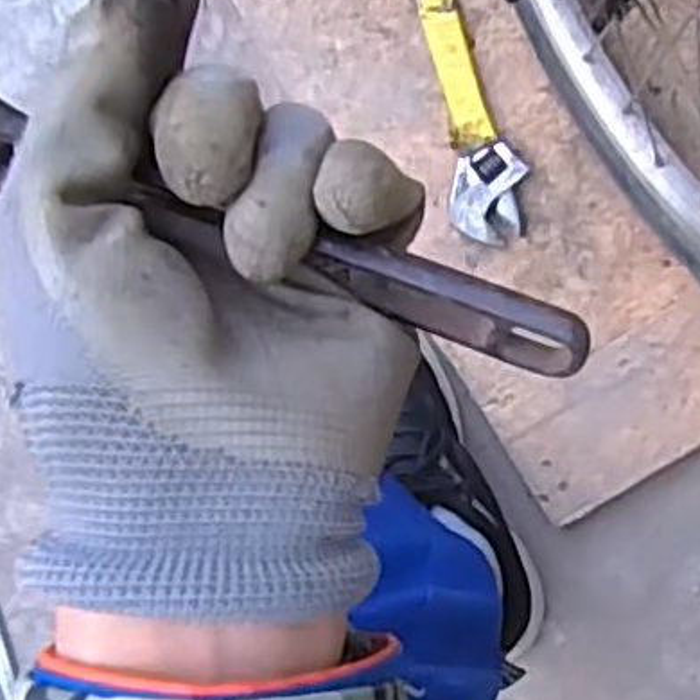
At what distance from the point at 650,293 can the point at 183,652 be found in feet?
1.77

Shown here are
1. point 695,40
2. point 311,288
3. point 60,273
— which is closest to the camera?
point 60,273

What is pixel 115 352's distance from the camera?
208mm

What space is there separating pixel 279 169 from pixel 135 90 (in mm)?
37

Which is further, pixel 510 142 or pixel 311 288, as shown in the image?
pixel 510 142

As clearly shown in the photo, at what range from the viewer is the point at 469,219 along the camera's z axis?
0.70 meters

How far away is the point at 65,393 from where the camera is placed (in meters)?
0.21

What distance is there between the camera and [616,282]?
69.1 cm

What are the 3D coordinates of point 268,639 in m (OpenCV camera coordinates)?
(-0.016, 0.058, 0.215)

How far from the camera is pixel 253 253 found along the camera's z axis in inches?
8.58

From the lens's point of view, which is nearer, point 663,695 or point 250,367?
point 250,367

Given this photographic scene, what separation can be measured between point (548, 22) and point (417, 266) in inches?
18.09

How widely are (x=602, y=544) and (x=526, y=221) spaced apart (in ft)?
0.77

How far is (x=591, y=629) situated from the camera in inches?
28.65

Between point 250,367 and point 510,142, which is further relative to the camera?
point 510,142

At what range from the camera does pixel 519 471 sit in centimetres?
71.9

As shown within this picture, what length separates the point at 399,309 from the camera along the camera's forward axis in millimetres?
251

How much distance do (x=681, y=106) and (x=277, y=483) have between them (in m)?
0.55

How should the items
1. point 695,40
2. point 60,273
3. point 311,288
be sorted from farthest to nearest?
1. point 695,40
2. point 311,288
3. point 60,273

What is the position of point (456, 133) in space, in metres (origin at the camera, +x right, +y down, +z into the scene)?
(0.074, -0.150, 0.702)

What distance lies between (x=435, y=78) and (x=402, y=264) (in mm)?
504

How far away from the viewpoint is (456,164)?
702 mm

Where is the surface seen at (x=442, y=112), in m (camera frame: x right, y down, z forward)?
(0.064, -0.166, 0.708)
